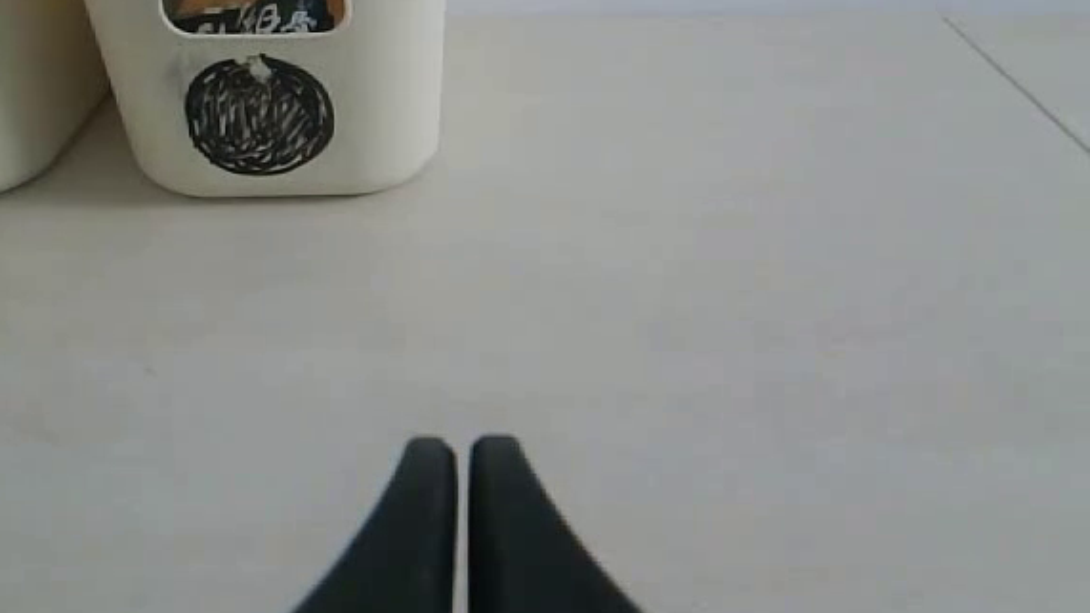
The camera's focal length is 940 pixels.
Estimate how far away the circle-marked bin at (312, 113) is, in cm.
41.8
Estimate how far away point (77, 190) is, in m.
0.483
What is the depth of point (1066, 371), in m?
0.380
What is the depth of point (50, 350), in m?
0.386
